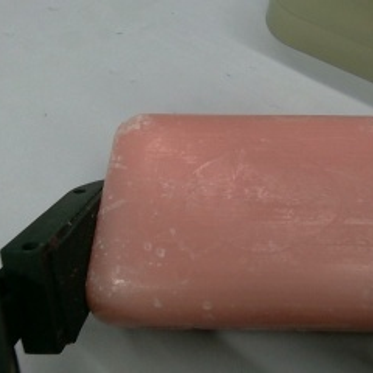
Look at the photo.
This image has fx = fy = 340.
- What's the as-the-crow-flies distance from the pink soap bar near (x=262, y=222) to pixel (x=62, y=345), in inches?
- 1.8 in
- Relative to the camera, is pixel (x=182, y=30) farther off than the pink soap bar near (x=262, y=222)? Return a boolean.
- True
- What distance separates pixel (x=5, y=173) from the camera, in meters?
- 0.122 m
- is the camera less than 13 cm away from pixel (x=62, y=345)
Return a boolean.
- True
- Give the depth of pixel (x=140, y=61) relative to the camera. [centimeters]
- 14.0 cm
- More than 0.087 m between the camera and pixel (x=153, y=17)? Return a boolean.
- True
